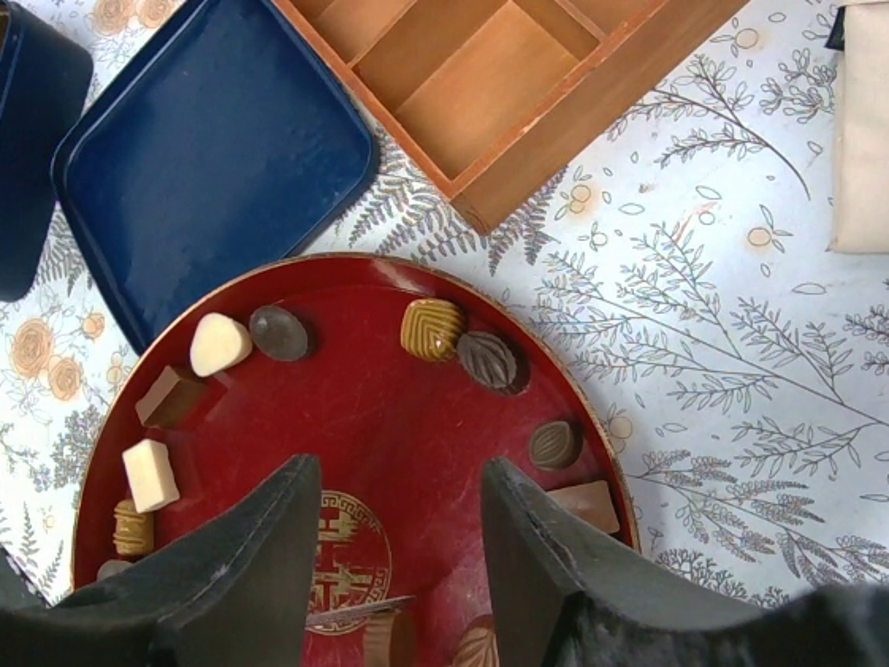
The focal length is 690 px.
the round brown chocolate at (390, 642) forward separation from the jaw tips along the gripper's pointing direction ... 1 inch.
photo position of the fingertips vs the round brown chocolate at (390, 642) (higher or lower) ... Higher.
